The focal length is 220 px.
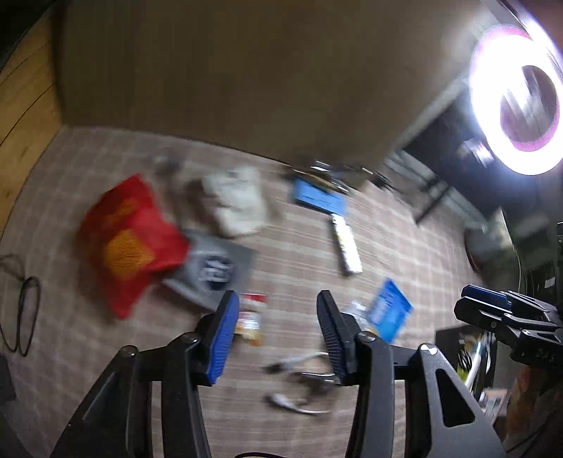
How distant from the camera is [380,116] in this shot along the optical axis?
0.216m

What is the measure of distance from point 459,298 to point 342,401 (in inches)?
13.89

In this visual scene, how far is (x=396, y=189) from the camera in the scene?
375 mm

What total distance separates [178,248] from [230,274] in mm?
59

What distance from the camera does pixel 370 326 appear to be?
24.3 centimetres

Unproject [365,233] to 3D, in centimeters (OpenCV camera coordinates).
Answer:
(12.6, -0.5, 30.3)

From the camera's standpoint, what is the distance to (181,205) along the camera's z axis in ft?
0.753

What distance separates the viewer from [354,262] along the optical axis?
0.270 meters

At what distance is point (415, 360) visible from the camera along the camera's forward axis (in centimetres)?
6.2

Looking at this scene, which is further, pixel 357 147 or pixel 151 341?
pixel 357 147

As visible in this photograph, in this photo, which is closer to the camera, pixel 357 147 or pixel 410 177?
pixel 357 147

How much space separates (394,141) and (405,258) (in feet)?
0.619

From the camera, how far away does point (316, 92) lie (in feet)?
0.655

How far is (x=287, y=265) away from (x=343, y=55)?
0.798 ft

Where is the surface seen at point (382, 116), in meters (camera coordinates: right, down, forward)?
(0.126, -0.147, 0.215)

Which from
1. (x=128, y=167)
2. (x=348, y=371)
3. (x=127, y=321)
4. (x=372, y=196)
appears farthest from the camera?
(x=372, y=196)

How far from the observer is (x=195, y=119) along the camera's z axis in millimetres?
235
